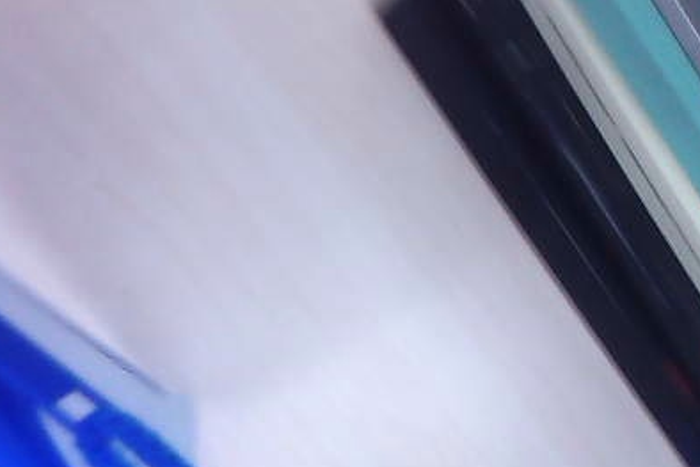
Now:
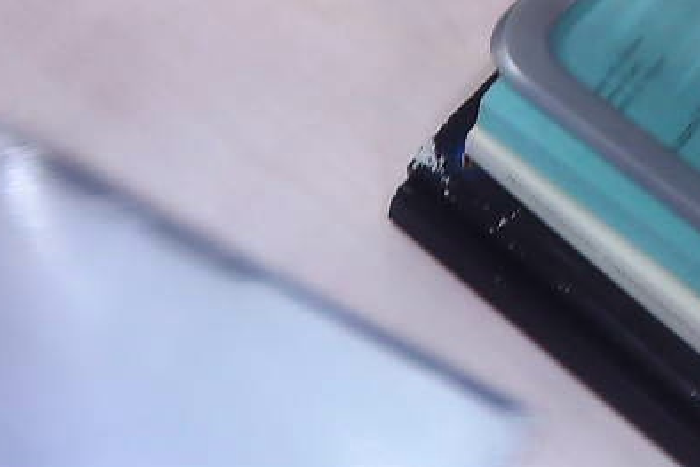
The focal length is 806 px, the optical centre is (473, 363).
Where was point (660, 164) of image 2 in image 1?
out of view
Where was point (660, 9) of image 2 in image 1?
out of view
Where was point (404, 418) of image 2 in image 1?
[353, 248]
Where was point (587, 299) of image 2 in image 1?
[585, 168]
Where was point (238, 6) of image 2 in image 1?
out of view
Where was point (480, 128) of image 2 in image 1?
out of view
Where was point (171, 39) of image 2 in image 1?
out of view
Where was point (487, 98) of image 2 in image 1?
out of view
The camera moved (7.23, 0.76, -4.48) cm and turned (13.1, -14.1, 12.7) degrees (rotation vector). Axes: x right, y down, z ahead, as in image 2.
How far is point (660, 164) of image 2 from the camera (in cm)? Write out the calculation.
Same point in image 1: out of view, so can't triangulate
Estimated depth ≈ 36.5 cm
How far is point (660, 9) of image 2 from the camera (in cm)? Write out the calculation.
Same point in image 1: out of view, so can't triangulate
Estimated depth ≈ 39.0 cm
